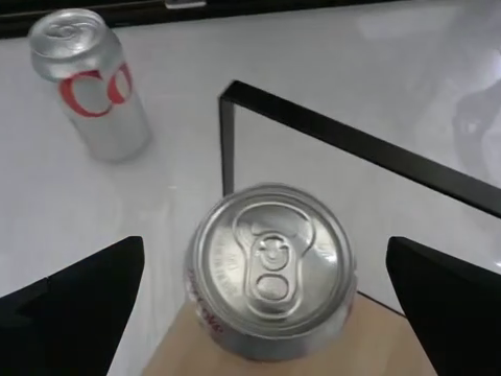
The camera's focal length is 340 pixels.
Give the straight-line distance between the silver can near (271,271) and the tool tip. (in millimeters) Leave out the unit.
8
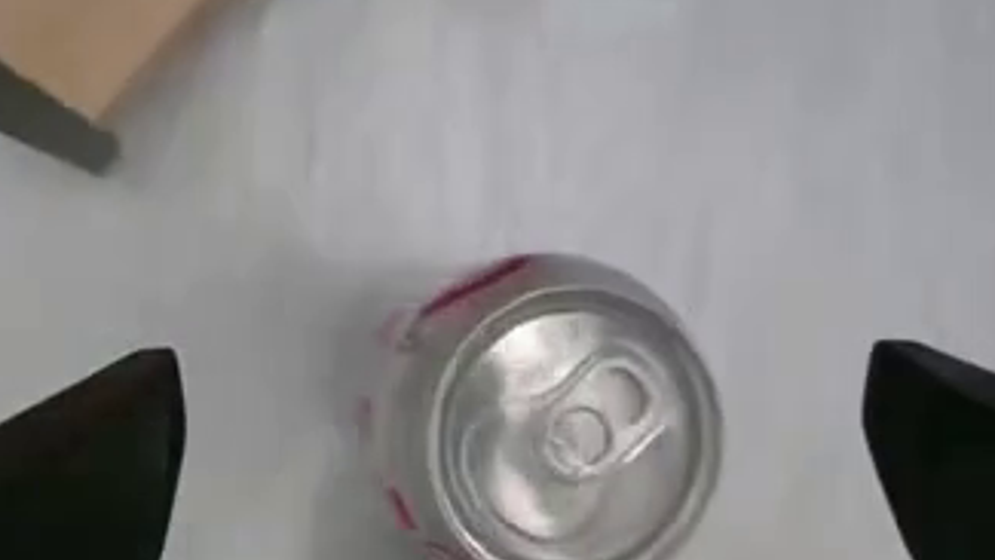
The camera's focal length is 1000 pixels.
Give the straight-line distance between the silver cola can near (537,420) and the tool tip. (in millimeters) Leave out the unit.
71
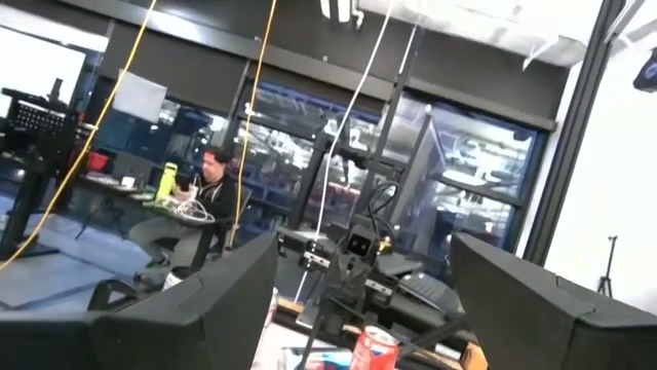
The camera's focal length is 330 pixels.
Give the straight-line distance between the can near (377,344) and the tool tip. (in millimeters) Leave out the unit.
443
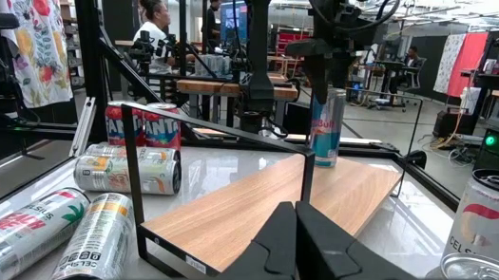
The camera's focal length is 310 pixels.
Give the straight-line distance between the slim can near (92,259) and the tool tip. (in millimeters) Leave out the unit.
237
